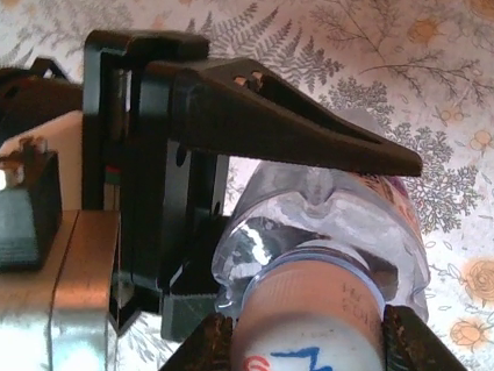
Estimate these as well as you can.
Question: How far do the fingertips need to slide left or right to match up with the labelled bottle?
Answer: About 0.4 centimetres to the right, I think.

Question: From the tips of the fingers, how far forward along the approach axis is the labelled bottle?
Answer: Something like 2.1 centimetres.

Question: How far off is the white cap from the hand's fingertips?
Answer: About 0.8 centimetres straight-line.

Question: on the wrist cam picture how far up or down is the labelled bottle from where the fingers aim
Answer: 0.8 centimetres up in the wrist view.

